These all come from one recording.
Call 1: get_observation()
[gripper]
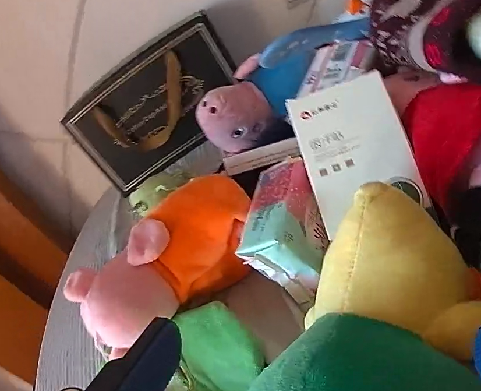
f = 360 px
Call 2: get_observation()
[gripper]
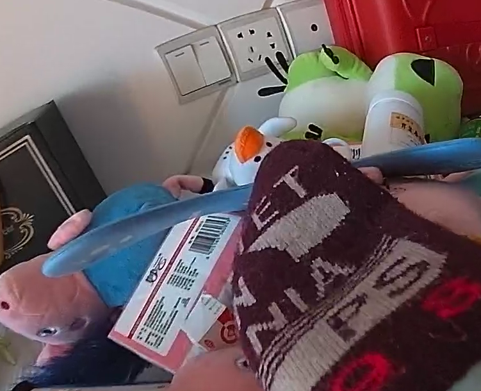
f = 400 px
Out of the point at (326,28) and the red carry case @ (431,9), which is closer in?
red carry case @ (431,9)
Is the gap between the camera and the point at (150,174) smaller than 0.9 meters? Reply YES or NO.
YES.
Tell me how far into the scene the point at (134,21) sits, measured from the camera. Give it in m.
0.451
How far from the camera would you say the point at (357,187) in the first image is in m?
0.236
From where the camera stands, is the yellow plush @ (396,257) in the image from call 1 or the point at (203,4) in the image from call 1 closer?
yellow plush @ (396,257) in the image from call 1
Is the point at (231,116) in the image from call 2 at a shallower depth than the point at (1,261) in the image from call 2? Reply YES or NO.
NO.
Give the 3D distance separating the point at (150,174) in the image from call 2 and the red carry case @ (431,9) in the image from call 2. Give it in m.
0.422
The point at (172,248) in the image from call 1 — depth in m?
0.270
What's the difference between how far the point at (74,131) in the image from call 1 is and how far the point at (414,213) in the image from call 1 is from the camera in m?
0.373
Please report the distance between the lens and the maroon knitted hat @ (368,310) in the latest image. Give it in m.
0.101
